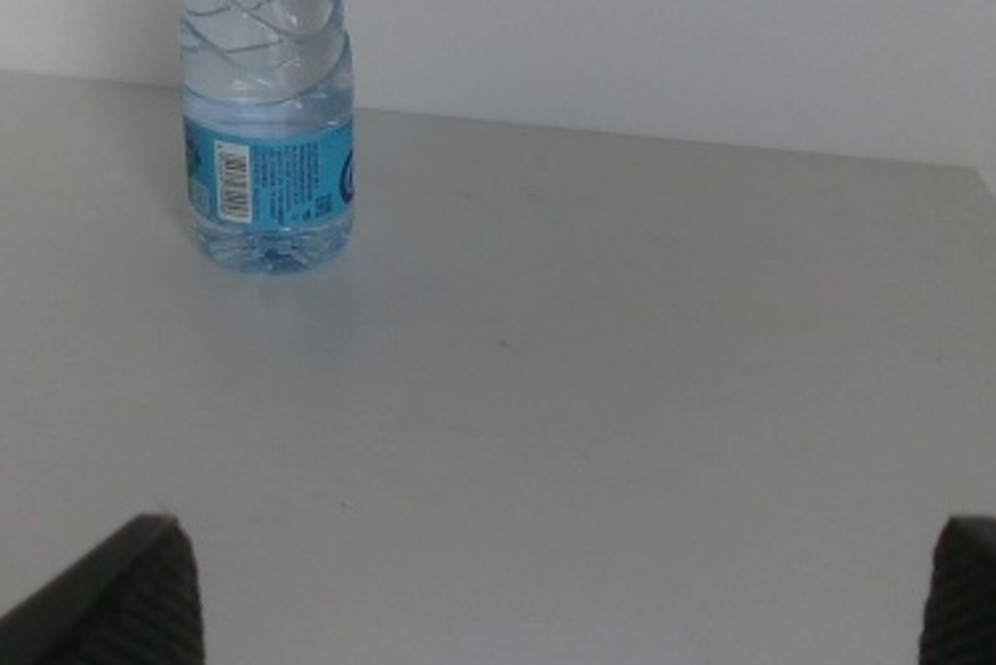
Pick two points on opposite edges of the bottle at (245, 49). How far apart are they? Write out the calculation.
Real span ≈ 6.5 cm
Opposite edges: (180, 53), (349, 43)
Apparent span = √((349 - 180)² + (53 - 43)²) = 169 px
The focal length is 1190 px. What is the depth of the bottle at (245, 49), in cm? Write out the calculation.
Depth = focal length · real span / apparent span = 1190 · 6.5 / 169 = 45.8 cm
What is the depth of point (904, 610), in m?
0.348
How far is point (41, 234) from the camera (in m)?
0.512
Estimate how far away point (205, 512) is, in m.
0.364
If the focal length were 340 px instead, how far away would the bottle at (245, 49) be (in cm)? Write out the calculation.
Depth = focal length · real span / apparent span = 340 · 6.5 / 169 = 13.1 cm
